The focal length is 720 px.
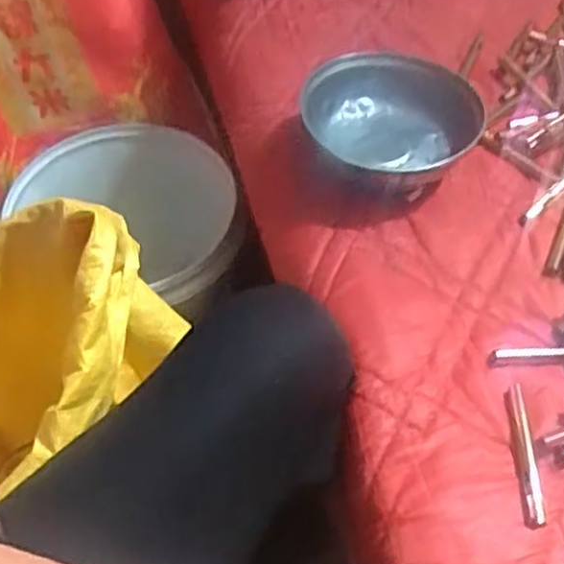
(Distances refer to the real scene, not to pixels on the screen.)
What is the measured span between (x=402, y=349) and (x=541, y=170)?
0.206 metres

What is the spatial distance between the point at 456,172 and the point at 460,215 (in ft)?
0.146

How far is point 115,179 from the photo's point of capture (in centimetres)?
95.1

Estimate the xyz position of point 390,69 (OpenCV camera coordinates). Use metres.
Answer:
(0.092, -0.180, 0.610)

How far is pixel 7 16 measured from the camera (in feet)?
2.639

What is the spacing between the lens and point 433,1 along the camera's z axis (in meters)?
0.744

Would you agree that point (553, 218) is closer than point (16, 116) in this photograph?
Yes

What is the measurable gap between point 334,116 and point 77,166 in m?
0.451

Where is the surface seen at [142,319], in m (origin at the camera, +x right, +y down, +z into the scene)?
(-0.116, 0.032, 0.600)

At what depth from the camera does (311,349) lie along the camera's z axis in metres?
0.469

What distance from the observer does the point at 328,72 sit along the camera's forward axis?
0.602 meters

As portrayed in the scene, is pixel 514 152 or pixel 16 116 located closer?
pixel 514 152

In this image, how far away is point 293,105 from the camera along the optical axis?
0.651 metres

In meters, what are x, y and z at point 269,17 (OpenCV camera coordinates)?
(-0.013, -0.267, 0.728)

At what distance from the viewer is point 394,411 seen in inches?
17.98

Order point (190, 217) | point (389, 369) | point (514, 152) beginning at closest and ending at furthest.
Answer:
point (389, 369) < point (514, 152) < point (190, 217)

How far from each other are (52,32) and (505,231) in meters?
0.558

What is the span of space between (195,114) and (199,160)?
0.330 ft

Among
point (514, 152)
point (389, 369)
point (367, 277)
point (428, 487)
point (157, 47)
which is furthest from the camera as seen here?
point (157, 47)

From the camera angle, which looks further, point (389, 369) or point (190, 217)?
point (190, 217)

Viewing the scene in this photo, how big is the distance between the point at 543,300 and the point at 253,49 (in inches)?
15.40

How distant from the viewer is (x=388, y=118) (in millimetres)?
622

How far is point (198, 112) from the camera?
0.992 m
